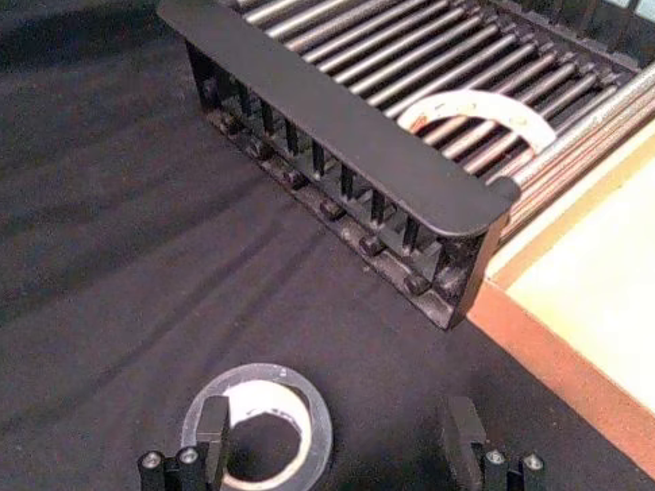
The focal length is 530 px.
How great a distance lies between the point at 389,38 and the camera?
1.263 feet

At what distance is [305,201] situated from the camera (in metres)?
0.304

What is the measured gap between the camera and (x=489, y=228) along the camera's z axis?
0.614ft

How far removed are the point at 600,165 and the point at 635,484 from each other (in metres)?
0.147

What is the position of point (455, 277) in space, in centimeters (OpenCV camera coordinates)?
(5.7, 1.4, 23.6)

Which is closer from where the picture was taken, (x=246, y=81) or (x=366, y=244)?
(x=246, y=81)

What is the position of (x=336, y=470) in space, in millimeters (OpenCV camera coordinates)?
(4, 94, 221)

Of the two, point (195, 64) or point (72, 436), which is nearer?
point (72, 436)

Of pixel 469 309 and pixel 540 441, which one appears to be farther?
pixel 469 309

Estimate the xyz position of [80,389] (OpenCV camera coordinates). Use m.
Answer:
(-0.117, 0.068, 0.247)

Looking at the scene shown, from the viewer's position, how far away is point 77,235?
11.89 inches

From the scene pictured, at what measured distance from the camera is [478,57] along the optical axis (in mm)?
361

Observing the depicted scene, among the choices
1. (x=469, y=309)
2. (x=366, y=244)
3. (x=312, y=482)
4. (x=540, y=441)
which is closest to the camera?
(x=312, y=482)

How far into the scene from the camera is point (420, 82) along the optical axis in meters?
0.359

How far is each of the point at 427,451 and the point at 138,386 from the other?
135 mm

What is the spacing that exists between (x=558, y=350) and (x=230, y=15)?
22.4 cm

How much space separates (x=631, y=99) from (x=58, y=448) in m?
0.300

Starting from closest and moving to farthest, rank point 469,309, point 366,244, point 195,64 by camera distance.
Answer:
point 469,309 < point 366,244 < point 195,64

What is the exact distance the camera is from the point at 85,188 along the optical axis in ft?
1.063

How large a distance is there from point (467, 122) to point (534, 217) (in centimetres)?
10.5

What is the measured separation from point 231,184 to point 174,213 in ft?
0.126

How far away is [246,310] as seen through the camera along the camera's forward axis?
268 millimetres

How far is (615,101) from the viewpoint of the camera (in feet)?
0.769
